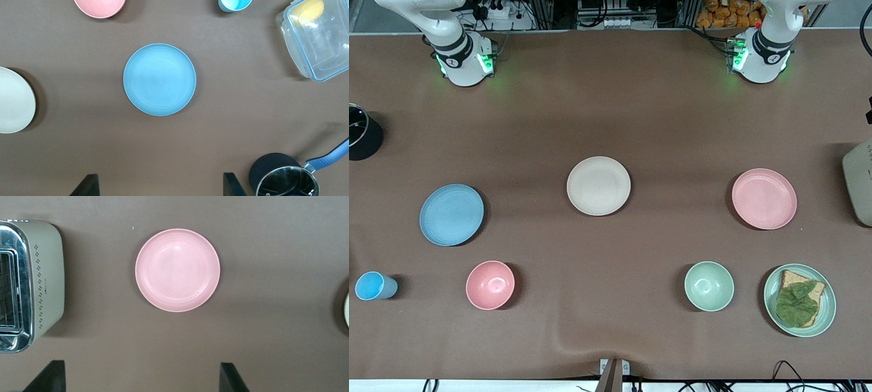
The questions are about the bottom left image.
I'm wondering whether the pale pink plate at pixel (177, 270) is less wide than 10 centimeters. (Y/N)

N.

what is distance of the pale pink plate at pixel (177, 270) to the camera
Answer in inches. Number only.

25.0

